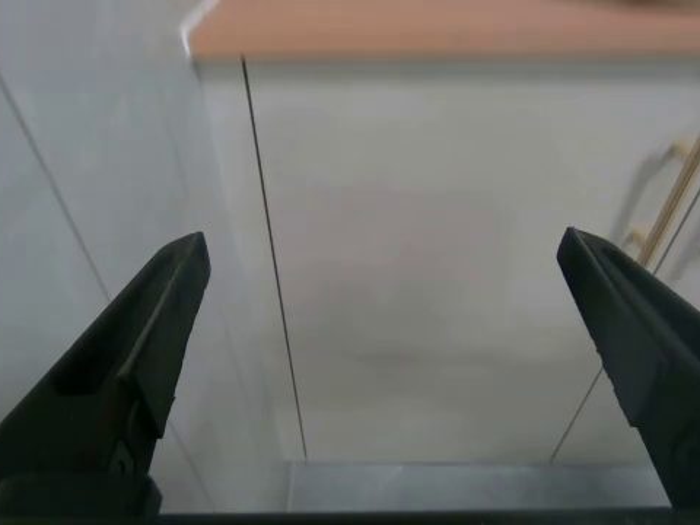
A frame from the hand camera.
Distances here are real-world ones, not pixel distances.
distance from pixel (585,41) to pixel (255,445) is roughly 0.54 m
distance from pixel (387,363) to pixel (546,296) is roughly 0.21 m
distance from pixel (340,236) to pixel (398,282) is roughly 0.09 m
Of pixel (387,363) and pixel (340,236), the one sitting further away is pixel (387,363).
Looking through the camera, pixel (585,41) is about 0.29 m away.
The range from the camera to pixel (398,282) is 0.48 m.
